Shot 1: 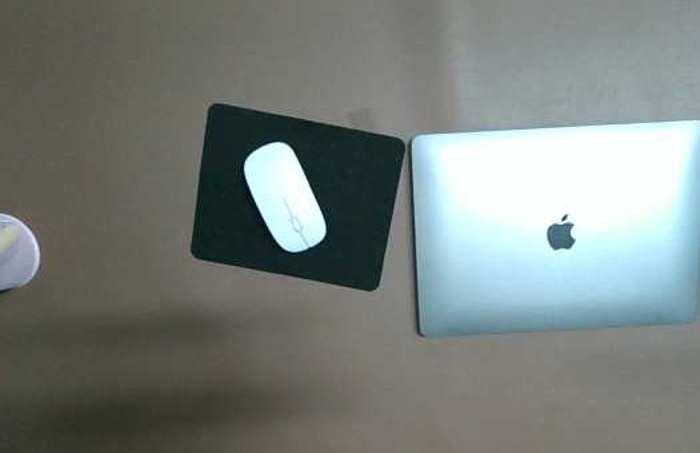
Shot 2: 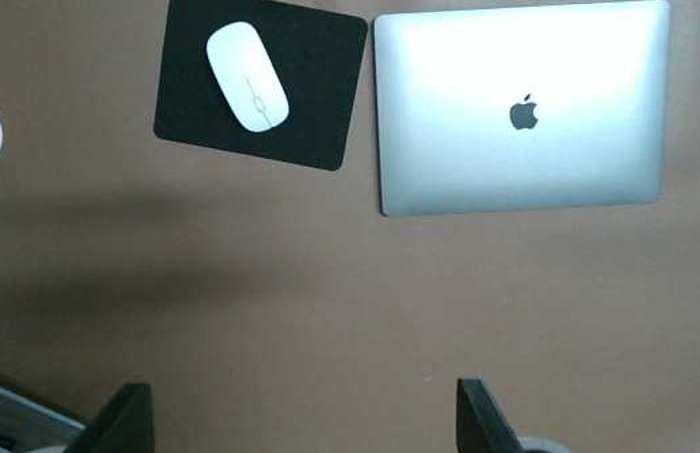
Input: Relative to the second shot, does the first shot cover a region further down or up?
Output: Up.
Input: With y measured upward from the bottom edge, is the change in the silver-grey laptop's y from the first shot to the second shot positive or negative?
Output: Positive.
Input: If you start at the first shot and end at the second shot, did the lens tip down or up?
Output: Down.
